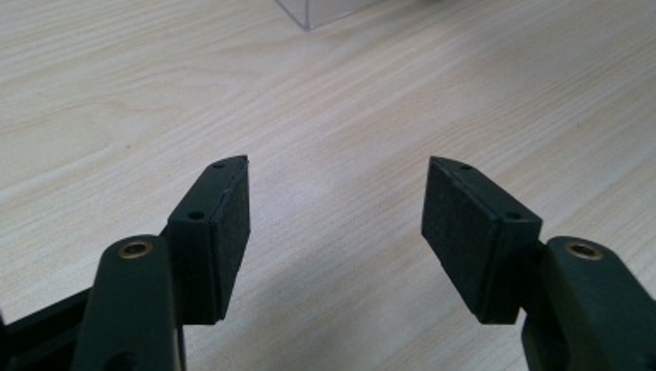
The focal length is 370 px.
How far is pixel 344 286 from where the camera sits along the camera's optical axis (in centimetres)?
12.7

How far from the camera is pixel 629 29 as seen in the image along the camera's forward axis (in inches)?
8.44

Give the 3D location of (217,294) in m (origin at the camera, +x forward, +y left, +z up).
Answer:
(0.077, 0.023, -0.023)

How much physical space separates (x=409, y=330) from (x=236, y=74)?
134 mm

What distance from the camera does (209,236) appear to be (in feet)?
0.24

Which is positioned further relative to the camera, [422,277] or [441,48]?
[441,48]

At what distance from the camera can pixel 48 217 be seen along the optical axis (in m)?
0.13

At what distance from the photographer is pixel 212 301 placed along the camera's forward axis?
0.251ft

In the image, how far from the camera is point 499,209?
0.08 m

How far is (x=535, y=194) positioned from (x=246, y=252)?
117 mm

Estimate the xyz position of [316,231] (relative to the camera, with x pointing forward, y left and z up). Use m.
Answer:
(0.137, 0.004, -0.017)

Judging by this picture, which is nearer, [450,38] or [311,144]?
[311,144]

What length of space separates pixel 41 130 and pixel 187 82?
6.3 cm

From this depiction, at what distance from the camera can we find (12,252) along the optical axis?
12.4 cm

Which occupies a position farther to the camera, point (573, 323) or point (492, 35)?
point (492, 35)

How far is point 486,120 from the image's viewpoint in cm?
17.1

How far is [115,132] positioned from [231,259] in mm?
103
